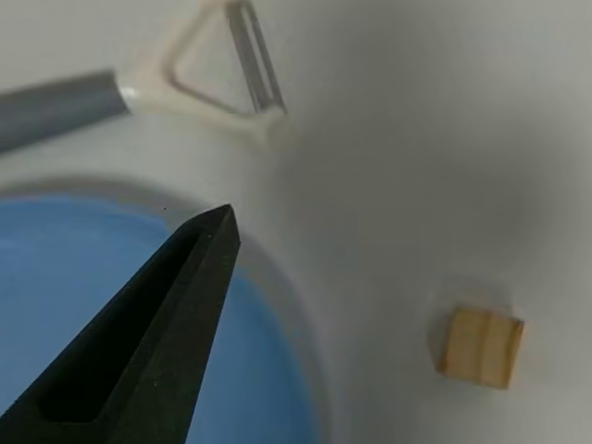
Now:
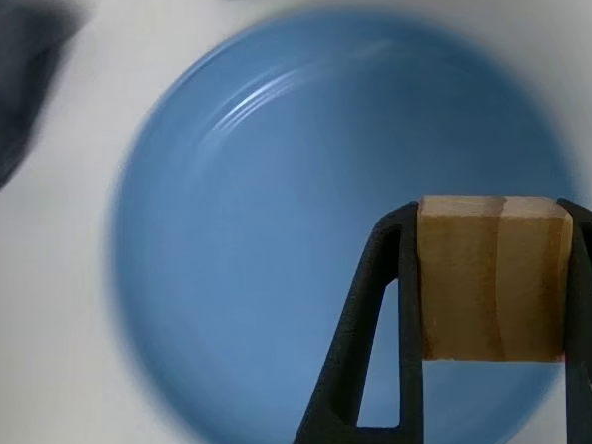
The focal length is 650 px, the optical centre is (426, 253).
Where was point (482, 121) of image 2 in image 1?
hidden
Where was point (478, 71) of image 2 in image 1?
hidden
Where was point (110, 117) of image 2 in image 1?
out of view
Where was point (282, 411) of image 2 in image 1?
out of view
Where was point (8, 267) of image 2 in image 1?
out of view
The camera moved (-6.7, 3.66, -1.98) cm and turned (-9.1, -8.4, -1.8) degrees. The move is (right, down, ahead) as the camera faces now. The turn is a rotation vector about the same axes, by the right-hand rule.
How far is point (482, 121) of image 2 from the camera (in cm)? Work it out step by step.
In image 1: hidden, so can't triangulate
Estimated depth ≈ 27.1 cm
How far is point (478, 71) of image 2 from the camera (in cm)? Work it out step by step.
In image 1: hidden, so can't triangulate
Estimated depth ≈ 26.2 cm
